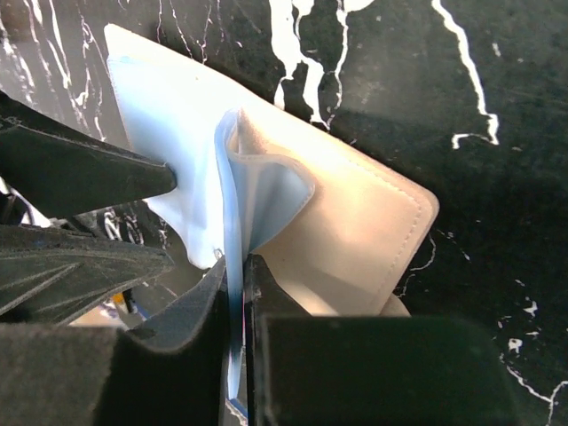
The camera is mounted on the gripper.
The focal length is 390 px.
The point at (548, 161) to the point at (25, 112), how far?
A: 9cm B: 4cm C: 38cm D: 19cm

D

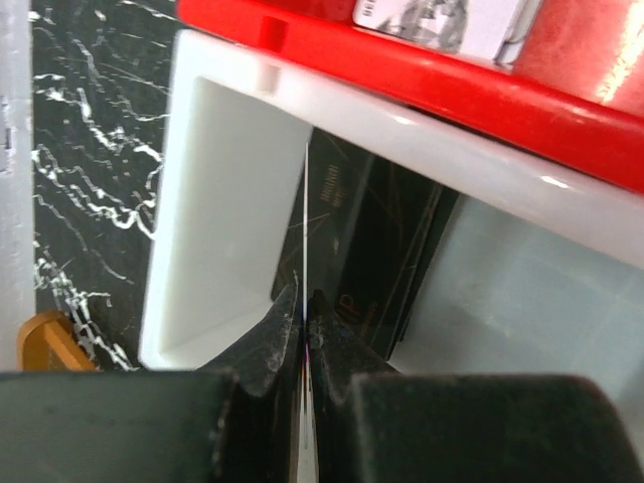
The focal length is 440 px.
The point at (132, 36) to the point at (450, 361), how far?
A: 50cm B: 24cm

B

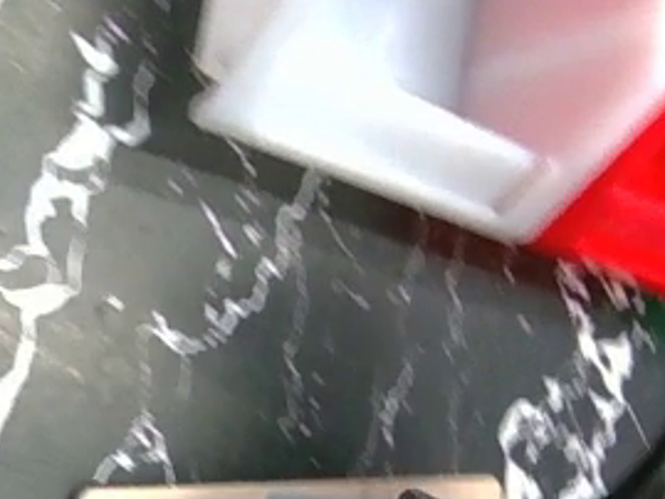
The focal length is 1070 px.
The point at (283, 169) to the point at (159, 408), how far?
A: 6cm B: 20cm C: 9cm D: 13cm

C

